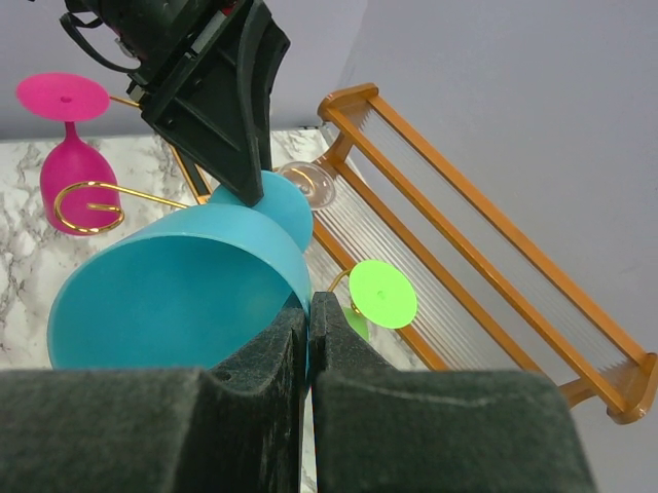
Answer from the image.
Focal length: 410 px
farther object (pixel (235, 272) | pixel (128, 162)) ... Pixel (128, 162).
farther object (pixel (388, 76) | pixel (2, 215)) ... Pixel (388, 76).
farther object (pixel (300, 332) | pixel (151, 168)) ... Pixel (151, 168).
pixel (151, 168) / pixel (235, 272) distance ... 64.4 cm.
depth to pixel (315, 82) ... 89.9 cm.
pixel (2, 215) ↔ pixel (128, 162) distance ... 20.8 cm.
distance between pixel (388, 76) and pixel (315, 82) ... 18.5 cm.
